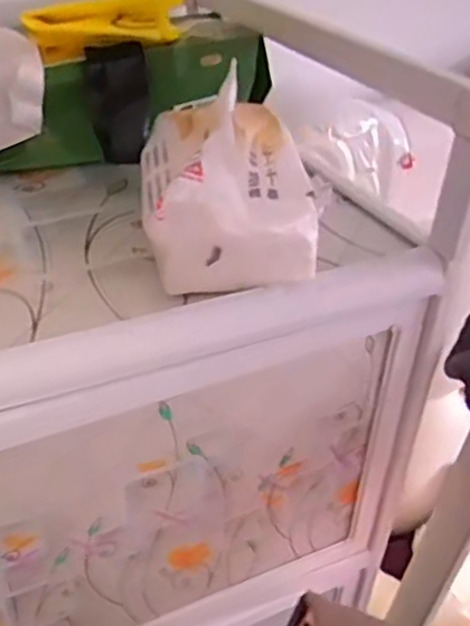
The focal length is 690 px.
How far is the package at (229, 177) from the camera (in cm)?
43.3
